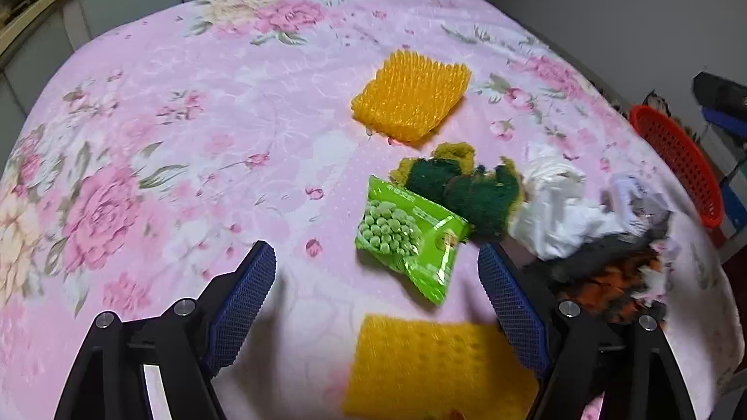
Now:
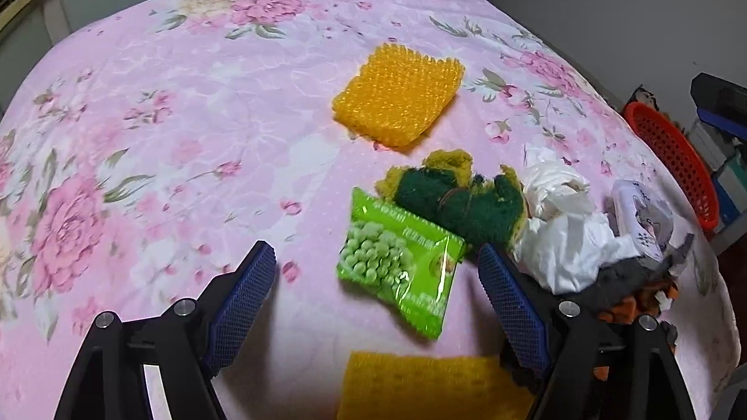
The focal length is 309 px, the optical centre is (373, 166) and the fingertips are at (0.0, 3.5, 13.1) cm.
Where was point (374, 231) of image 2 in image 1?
[388, 209]
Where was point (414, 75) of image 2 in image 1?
[425, 79]
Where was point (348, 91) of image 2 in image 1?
[365, 92]
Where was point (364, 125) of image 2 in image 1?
[380, 123]
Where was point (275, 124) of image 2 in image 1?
[300, 122]
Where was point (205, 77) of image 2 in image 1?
[233, 79]
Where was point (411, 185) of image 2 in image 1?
[420, 173]
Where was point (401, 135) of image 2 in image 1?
[413, 131]
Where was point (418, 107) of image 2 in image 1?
[428, 106]
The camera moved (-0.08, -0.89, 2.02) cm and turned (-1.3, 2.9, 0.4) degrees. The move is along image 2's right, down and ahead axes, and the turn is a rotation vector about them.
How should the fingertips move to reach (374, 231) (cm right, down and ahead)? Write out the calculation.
Same point in image 1: (388, 209)
Lens distortion: small
Corrected for the turn = (388, 209) rotated by (1.3, -2.9, -0.4) degrees = (373, 202)
Shift in y = 202 - 231 = -29 px
Pixels from centre = 202 - 166 = 36 px
Depth = (focal length * move down - pixels from centre * move ahead) / shift = (309 * (-0.89) - 36 * 2.02) / (-29) = (-275.01 - 72.72) / (-29) = -347.73 / (-29) = 12.0 cm
Right of the camera = (x - centre x) * depth / focal length = (374 - 373) * 12.0 / 309 = 0.0 cm
Down from the camera = (y - centre y) * depth / focal length = (231 - 166) * 12.0 / 309 = 2.5 cm
From the fingertips = (right, down, depth) - fingertips = (0.0, 2.5, 12.0) - (0.0, 3.5, 13.1) = (0.0, -1.0, -1.1) cm
If I closed now, would that point be between the fingertips? maybe
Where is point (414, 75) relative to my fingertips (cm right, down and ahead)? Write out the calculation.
Same point in image 1: (425, 79)
Lens distortion: small
Corrected for the turn = (425, 79) rotated by (1.3, -2.9, -0.4) degrees = (409, 72)
Shift in x = 409 - 414 = -5 px, too small to triangulate
Estimated depth: about 19.2 cm
Right of the camera: about 2.6 cm
Down from the camera: about -5.8 cm
From the fingertips = (right, down, depth) - fingertips = (2.6, -5.8, 19.2) - (0.0, 3.5, 13.1) = (2.6, -9.3, 6.1) cm
If I closed now, would that point be between the fingertips? no
